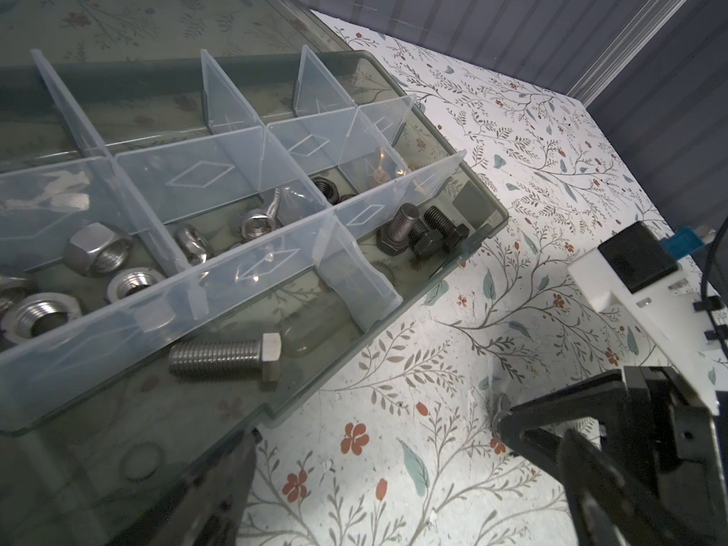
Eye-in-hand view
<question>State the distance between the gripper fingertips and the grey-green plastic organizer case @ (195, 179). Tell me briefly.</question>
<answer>17.1 cm.</answer>
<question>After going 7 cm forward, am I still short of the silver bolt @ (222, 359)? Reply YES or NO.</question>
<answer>NO</answer>
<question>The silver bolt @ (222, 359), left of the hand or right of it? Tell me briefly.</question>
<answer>From what I can see, left.</answer>
